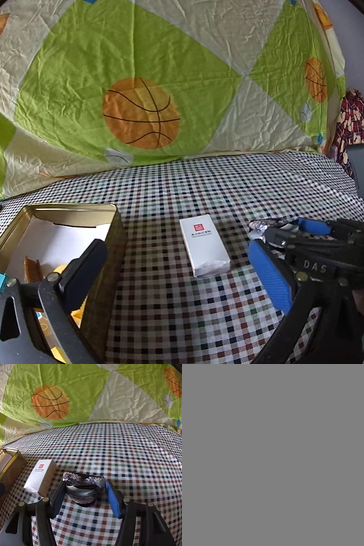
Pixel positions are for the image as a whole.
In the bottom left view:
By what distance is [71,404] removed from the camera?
0.260m

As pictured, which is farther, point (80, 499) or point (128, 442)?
point (128, 442)

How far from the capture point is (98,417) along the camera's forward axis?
0.979ft

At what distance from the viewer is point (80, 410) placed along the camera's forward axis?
0.910 feet

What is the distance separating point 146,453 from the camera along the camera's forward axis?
0.602 ft

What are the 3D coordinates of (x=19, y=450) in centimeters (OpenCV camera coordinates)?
(-30.9, -2.7, 27.8)

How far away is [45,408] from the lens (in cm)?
26.2

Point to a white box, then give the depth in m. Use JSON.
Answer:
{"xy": [42, 474], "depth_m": 0.137}

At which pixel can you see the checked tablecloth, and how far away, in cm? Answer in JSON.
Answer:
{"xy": [119, 455], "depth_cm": 19.0}

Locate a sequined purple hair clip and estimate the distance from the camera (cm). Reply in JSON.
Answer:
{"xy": [83, 487], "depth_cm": 10.1}

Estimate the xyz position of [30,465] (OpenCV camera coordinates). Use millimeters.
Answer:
(-169, 28, 197)

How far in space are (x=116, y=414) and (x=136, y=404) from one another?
9.3 cm

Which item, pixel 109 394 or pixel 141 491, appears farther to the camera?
pixel 109 394

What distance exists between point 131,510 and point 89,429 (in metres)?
0.276

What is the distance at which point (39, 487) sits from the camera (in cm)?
11.8

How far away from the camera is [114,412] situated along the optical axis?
11.04 inches

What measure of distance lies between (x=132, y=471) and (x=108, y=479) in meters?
0.051

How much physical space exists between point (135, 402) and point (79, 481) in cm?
31.5

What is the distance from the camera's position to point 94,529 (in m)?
0.086

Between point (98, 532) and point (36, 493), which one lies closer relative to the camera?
point (98, 532)
